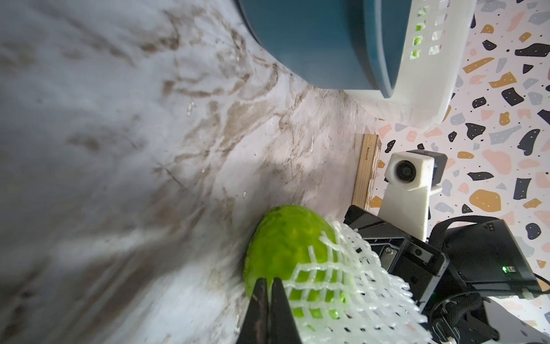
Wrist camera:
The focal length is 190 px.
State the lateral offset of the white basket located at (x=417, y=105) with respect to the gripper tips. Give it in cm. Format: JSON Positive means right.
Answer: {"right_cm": 13.5}
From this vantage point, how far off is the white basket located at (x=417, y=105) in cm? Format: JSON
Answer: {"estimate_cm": 17.9}
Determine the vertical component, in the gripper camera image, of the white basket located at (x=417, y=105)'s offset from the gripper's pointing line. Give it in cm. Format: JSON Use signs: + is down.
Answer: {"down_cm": -6.4}
